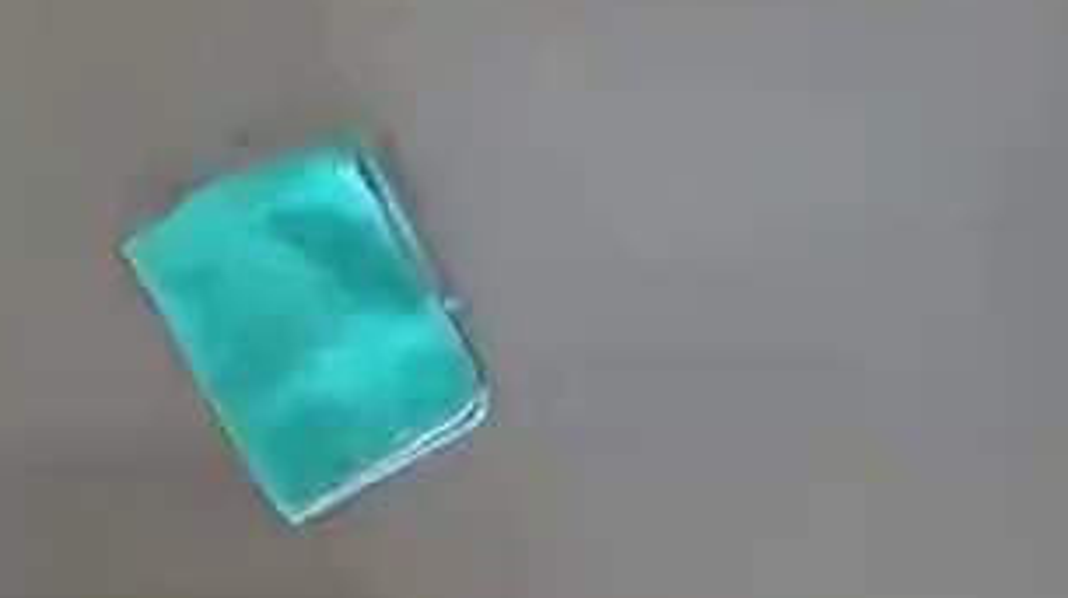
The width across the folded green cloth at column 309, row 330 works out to 12 cm.
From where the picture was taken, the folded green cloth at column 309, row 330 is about 60 cm away.
